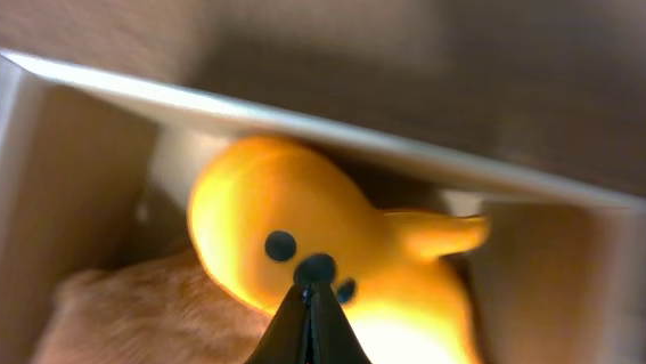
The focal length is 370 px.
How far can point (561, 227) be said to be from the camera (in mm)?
135

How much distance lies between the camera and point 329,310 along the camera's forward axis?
7.9 centimetres

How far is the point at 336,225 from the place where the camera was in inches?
4.86

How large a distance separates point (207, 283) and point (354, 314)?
2.12 inches

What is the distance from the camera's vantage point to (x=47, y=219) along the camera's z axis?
0.441ft

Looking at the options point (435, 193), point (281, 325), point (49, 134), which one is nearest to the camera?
point (281, 325)

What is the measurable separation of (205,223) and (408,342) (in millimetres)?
83

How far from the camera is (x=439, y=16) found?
0.692 feet

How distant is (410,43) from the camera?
0.210m

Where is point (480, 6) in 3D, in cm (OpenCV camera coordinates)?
(8.9, -10.0, 21.2)

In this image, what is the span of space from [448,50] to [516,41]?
0.128 feet

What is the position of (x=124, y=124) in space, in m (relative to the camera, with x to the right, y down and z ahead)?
(-0.094, -0.027, 0.171)

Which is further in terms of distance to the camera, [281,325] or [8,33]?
[8,33]

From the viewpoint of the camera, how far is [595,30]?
0.696ft

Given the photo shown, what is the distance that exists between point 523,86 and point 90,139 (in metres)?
0.221

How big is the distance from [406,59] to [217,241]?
0.151 metres

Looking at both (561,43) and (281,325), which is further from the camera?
(561,43)

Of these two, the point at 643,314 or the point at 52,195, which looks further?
the point at 643,314

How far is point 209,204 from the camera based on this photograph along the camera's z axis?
12.0cm

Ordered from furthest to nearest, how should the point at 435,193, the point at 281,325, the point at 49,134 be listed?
the point at 435,193 → the point at 49,134 → the point at 281,325

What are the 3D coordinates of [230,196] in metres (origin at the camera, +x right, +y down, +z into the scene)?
(-0.030, 0.005, 0.119)

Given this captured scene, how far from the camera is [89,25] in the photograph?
0.208 m

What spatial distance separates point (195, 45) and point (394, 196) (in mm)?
142
